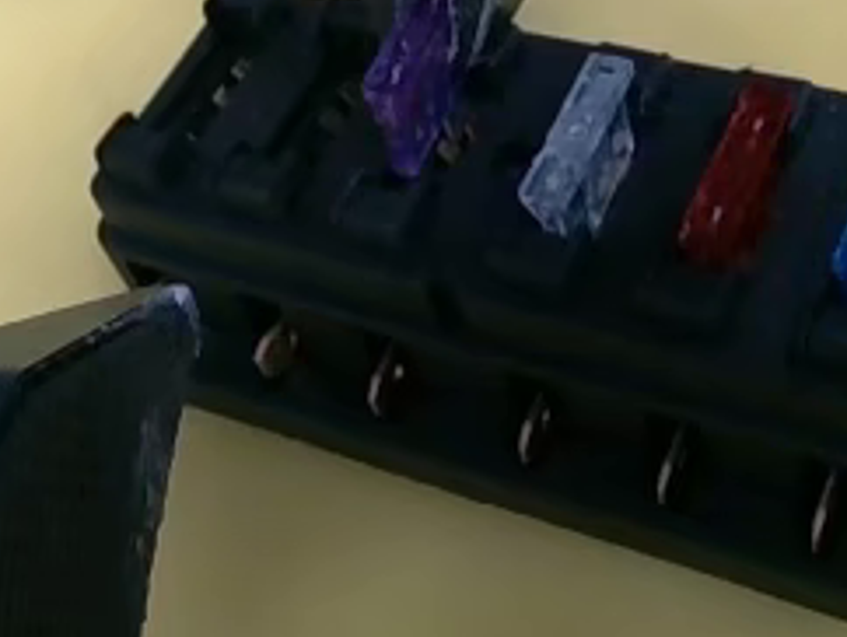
Measure longest side of the tiny purple fuse at [411, 75]. A rough figure will do. Spell it out.
Answer: seventeen millimetres
